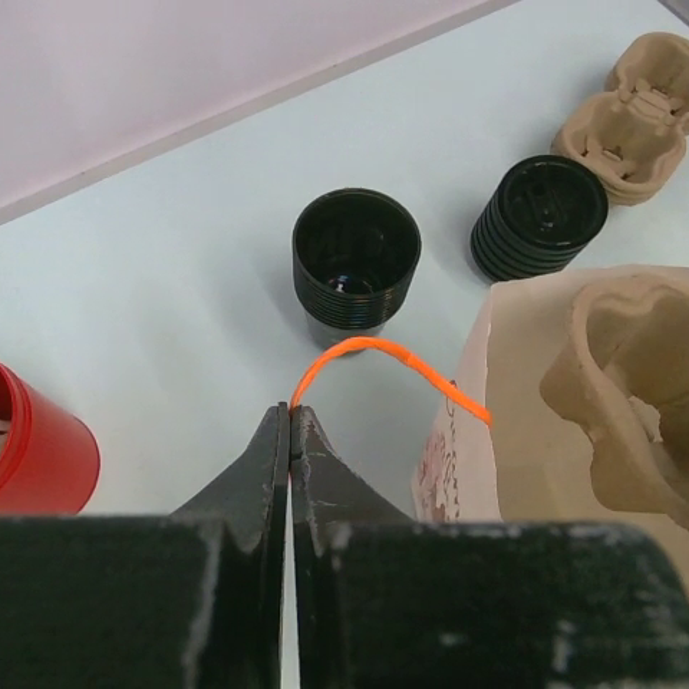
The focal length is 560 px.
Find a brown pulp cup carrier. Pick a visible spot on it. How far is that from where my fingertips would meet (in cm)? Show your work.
Where the fingertips would meet: pixel (289, 415), depth ≈ 14.9 cm
Brown pulp cup carrier: pixel (669, 85), depth ≈ 58.4 cm
Ahead = object depth - fingertip depth = 58.4 - 14.9 = 43.5 cm
Right of the fingertips ≈ 39.5 cm
Down from the fingertips ≈ -29.5 cm
Straight-line distance = sqrt(ahead^2 + right^2 + down^2) = sqrt(43.5^2 + 39.5^2 + (-29.5)^2) = 65.7 cm
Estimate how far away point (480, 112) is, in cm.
61.7
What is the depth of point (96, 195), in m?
0.58
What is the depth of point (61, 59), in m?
0.49
